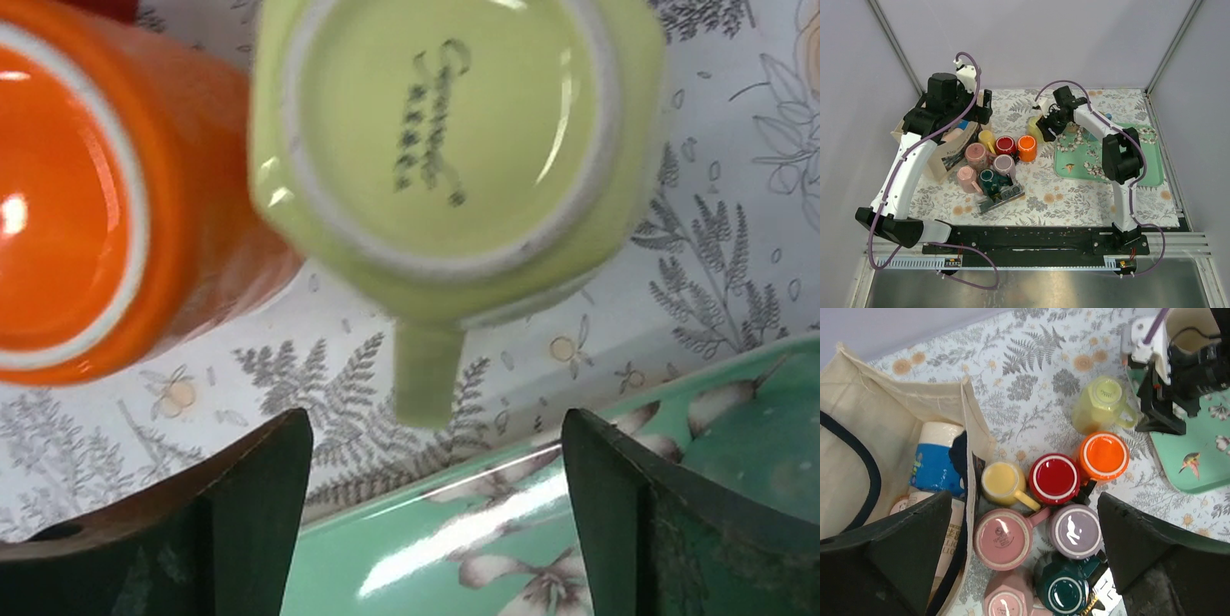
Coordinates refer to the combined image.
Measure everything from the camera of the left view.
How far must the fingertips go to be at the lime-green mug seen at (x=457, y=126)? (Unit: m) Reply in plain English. Distance from the claw tips to the lime-green mug seen at (x=457, y=126) is estimated at 0.082 m.
